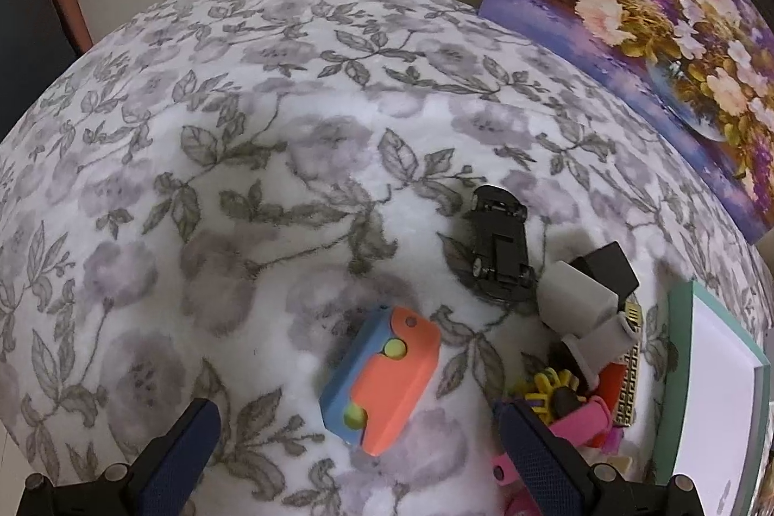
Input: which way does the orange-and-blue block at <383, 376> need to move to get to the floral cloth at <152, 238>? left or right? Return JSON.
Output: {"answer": "left"}
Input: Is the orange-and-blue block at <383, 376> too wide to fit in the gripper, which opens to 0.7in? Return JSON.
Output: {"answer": true}
